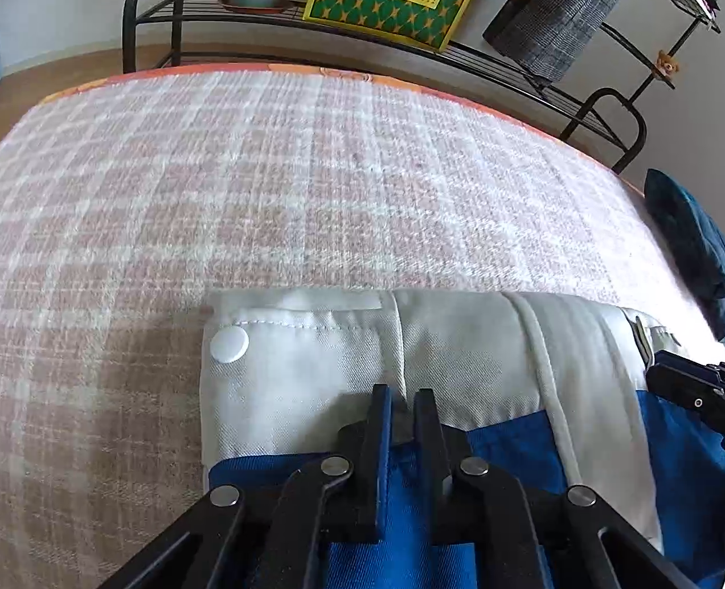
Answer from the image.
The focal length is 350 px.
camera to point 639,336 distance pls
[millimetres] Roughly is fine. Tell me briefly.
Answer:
Roughly 161 mm from the viewpoint.
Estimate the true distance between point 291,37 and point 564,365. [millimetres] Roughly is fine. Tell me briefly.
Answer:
Straight line: 1192 mm.
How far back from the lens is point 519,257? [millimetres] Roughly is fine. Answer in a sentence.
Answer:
The depth is 222 mm.
